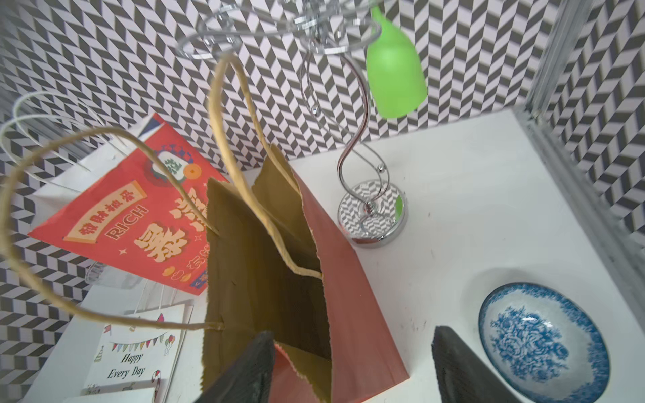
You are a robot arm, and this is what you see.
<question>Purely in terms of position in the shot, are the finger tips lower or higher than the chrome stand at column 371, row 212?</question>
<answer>In the shot, the finger tips appear lower than the chrome stand at column 371, row 212.</answer>
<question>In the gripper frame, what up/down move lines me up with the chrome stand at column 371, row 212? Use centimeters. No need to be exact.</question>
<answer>The up/down move of the end effector in its own frame that lines it up with the chrome stand at column 371, row 212 is 11 cm down.</answer>
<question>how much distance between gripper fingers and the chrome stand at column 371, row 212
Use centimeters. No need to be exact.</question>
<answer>36 cm away.</answer>
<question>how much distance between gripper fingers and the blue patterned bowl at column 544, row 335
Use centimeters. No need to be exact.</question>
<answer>33 cm away.</answer>
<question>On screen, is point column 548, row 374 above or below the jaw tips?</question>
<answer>Point column 548, row 374 appears below the jaw tips in the picture.</answer>
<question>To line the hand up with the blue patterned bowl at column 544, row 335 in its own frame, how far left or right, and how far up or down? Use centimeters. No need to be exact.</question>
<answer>You'd move 25 cm to the right and 17 cm down.</answer>
